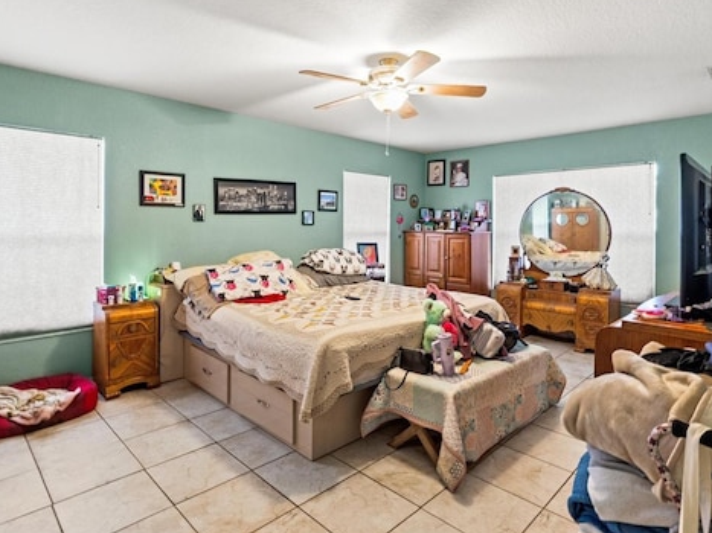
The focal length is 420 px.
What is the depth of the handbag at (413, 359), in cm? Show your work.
Edges: (392, 361), (433, 368)
Real span ~ 25.5 cm
Apparent span = sqrt((433 - 392)**2 + (368 - 361)**2) = 42 px
Distance = focal length * real span / apparent span = 420 * 25.5 / 42 = 255.0 cm
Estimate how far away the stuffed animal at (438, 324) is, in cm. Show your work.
Edges: (430, 295), (430, 353)
Real span ~ 39.6 cm
Apparent span = 353 - 295 = 58 px
Distance = focal length * real span / apparent span = 420 * 39.6 / 58 = 286.8 cm
